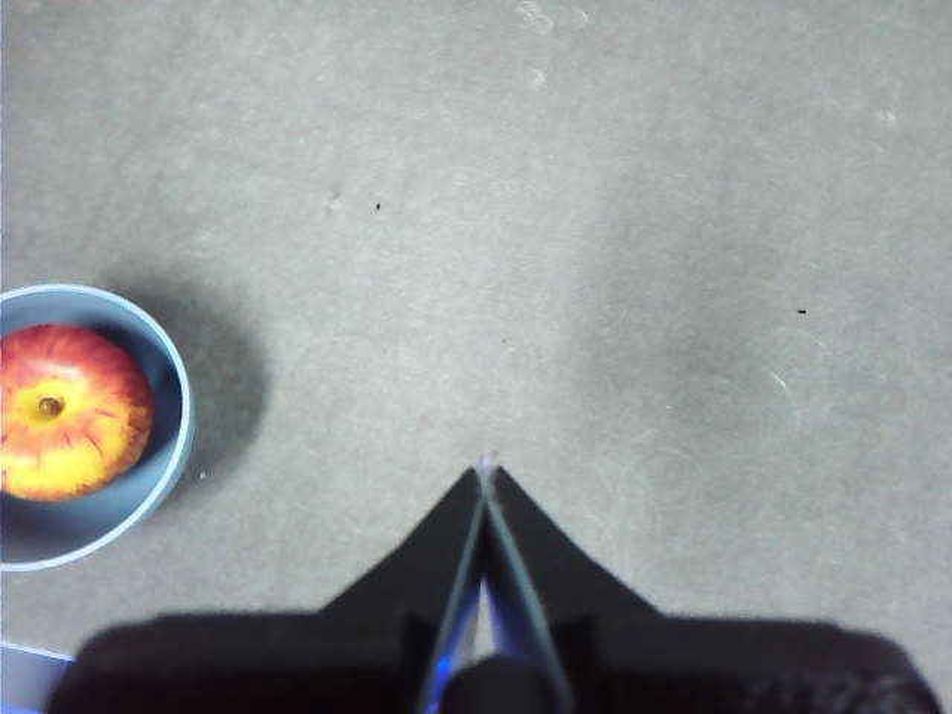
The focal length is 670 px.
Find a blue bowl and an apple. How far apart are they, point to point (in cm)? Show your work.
Blue bowl: pixel (45, 534), depth ≈ 29.3 cm
Apple: pixel (78, 397), depth ≈ 27.8 cm
Gap in the image plane ≈ 6.5 cm
Depth gap = 29.3 - 27.8 = 1.5 cm
Total distance = √(gap in the image plane² + depth gap²) = √(6.5² + 1.5²) = 6.7 cm
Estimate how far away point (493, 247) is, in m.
0.38
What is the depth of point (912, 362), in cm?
38.3
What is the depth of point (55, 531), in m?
0.30
